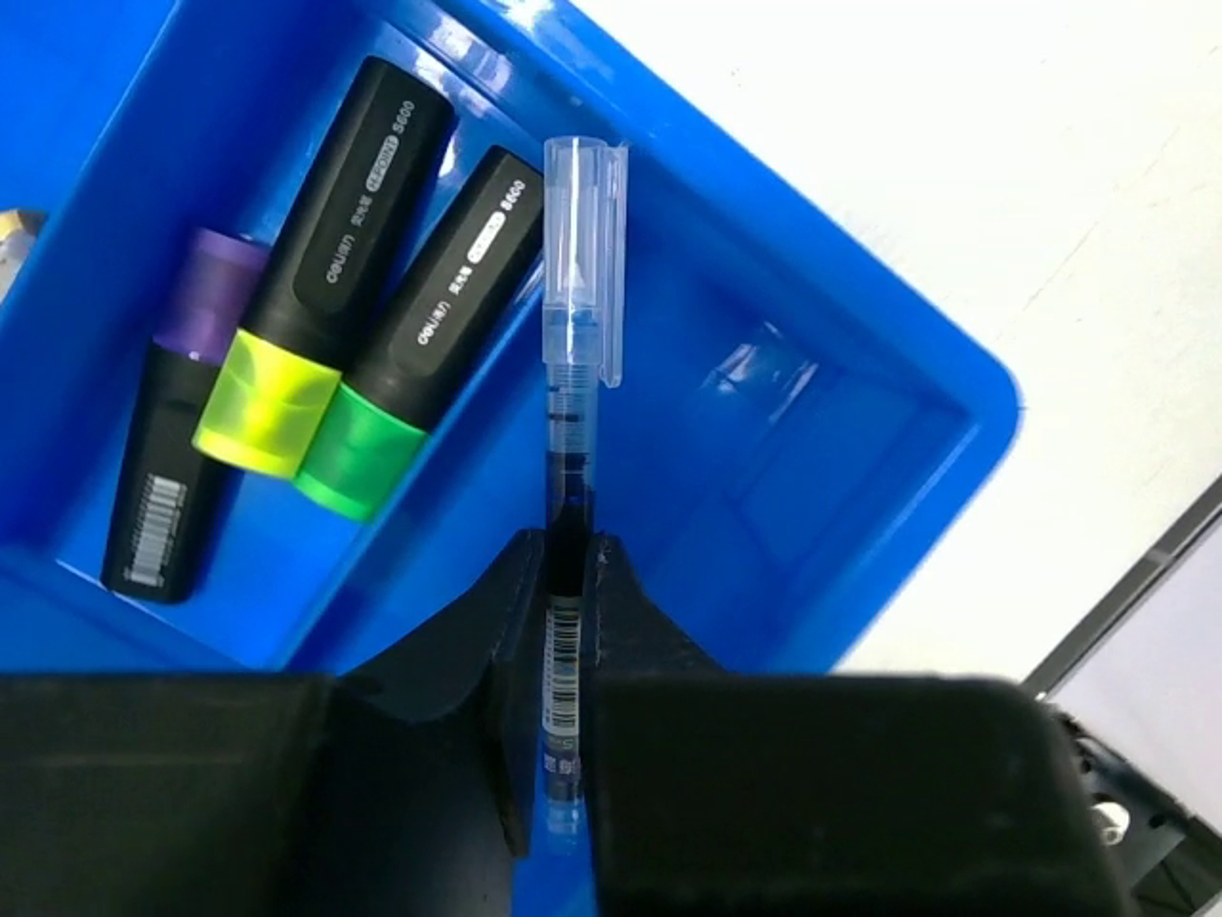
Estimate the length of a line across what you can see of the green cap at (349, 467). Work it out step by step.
Real size ≈ 3.2 cm
Edge pixels: (326, 507), (384, 411)
Size in the image = √((384 - 326)² + (507 - 411)²) = 112 px
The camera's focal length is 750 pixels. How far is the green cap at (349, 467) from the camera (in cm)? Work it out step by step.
Depth = focal length × real size / size in the image = 750 × 3.2 / 112 = 21.4 cm
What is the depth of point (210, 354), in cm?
19.0
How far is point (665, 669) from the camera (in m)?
0.081
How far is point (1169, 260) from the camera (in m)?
0.225
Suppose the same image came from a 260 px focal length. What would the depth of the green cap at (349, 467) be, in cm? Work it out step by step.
Depth = focal length × real size / size in the image = 260 × 3.2 / 112 = 7.4 cm
